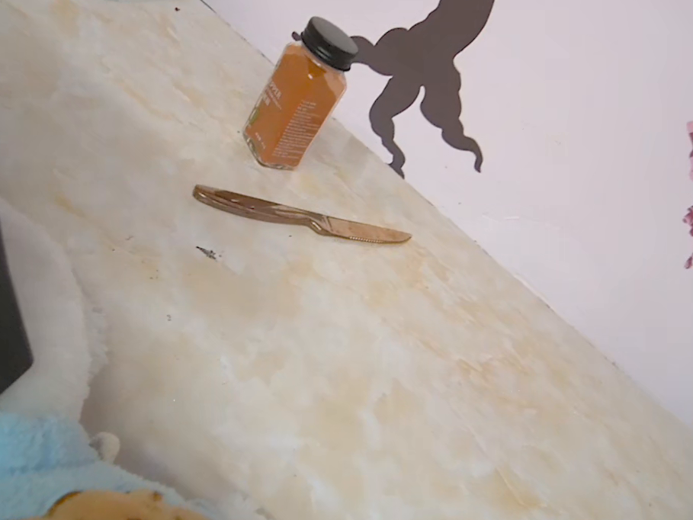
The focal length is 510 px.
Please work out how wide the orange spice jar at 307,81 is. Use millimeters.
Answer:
52 millimeters.
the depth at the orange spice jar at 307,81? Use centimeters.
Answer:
37.6 centimeters.
